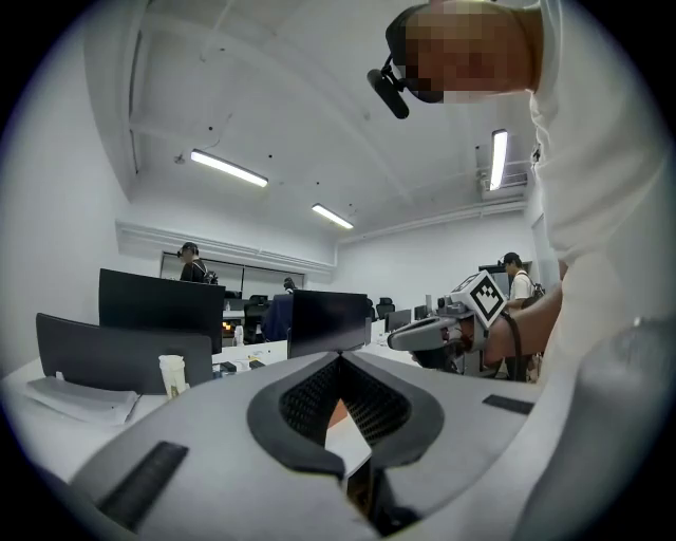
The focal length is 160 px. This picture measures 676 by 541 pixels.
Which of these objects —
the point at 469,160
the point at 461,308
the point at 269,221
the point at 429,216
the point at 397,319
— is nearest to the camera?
the point at 461,308

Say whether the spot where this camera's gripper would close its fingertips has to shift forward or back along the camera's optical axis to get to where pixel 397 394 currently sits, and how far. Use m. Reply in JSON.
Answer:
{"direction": "back", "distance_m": 0.056}

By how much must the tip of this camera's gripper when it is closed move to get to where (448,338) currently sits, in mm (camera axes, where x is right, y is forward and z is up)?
(158, 92, -49)

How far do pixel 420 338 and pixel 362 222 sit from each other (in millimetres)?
4658

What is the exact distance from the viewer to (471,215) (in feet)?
8.427

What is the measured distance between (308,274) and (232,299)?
2.193m

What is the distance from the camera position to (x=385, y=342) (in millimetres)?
1396

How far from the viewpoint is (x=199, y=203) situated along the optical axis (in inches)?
99.01

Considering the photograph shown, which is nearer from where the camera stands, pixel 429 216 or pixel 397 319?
pixel 397 319

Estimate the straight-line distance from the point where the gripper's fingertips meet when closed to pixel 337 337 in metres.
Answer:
0.819

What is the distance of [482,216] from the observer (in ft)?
8.064

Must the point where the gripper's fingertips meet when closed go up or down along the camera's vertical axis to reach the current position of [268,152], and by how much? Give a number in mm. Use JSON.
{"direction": "up", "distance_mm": 2062}

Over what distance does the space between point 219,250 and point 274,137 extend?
2355mm

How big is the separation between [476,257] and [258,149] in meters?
4.556

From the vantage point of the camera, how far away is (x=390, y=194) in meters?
3.341

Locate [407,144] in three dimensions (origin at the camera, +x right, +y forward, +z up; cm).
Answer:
(111.3, 204.7, 203.7)

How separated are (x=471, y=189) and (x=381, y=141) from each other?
239.3 centimetres

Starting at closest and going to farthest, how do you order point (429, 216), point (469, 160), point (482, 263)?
1. point (469, 160)
2. point (482, 263)
3. point (429, 216)

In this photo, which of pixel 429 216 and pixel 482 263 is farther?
pixel 429 216

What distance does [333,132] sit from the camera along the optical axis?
6.354 feet

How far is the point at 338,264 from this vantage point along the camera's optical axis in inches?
192.89

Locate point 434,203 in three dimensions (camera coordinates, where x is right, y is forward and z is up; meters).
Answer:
(2.292, 3.277, 1.598)

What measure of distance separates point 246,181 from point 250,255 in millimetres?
1595

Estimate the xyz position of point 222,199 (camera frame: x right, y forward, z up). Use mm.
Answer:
(-2525, 2868, 1567)

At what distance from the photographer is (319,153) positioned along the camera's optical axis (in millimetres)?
2337

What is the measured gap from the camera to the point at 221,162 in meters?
1.656

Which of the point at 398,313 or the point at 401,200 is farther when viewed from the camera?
the point at 401,200
